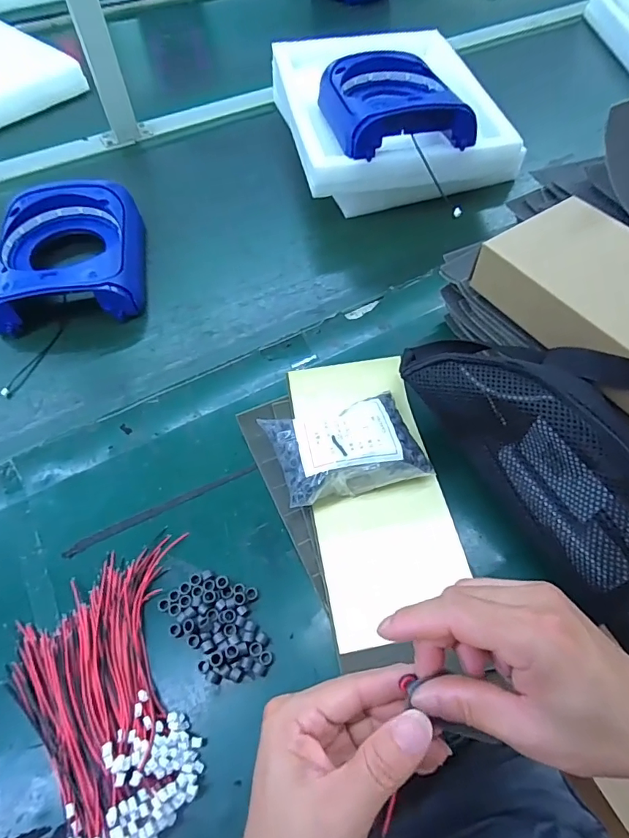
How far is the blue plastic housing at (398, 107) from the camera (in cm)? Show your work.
Endpoints: (320, 110), (473, 110)
True size: about 20.8 cm
Size in pixels = 473 - 320 = 153 px
Focal length: about 460 px
Depth = focal length * true size / size in pixels = 460 * 20.8 / 153 = 62.5 cm
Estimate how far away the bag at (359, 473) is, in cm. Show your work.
Endpoints: (257, 420), (433, 473)
True size: about 17.4 cm
Size in pixels = sqrt((433 - 257)^2 + (473 - 420)^2) = 184 px
Depth = focal length * true size / size in pixels = 460 * 17.4 / 184 = 43.5 cm
